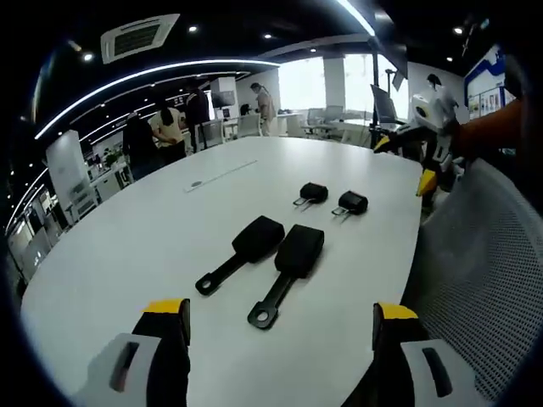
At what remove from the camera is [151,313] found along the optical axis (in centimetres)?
7.0

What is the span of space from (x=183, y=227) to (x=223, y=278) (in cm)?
16.5

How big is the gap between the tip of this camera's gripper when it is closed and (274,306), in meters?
0.085

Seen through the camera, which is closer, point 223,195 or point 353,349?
point 353,349

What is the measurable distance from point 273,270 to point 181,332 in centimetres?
18.1

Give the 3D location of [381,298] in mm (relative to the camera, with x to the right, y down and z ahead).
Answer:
(127, 103, 186)

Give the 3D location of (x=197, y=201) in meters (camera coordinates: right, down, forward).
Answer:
(-0.203, -0.039, 0.406)

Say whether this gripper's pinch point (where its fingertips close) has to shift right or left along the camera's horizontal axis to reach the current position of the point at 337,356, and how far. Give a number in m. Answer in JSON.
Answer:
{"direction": "right", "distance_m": 0.055}

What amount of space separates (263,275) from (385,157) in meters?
0.702

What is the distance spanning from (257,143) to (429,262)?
0.849 metres

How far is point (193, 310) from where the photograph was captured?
7.39 inches

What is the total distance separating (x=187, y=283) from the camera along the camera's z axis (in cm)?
22.2

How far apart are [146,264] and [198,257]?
11.1cm

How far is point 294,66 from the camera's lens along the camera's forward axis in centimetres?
355.4

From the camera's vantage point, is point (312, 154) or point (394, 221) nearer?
point (394, 221)

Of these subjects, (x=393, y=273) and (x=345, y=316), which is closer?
(x=345, y=316)

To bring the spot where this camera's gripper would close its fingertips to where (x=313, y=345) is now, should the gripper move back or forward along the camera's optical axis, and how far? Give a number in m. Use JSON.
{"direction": "forward", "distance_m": 0.037}

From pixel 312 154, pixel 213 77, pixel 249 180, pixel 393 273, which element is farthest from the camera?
pixel 213 77

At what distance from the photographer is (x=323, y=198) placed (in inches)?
14.76

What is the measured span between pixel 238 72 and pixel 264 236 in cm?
592.4

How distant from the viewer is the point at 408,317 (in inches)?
2.83

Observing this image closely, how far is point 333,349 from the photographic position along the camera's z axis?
0.146 meters

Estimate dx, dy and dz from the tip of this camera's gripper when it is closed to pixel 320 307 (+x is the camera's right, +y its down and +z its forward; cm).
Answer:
(4.3, 4.8, 7.5)

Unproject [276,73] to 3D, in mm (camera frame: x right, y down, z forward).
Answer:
(-128, -4110, 3941)

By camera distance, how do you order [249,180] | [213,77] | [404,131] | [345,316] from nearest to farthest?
[345,316]
[404,131]
[249,180]
[213,77]

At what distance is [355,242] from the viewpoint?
270 mm

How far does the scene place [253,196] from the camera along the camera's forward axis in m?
0.405
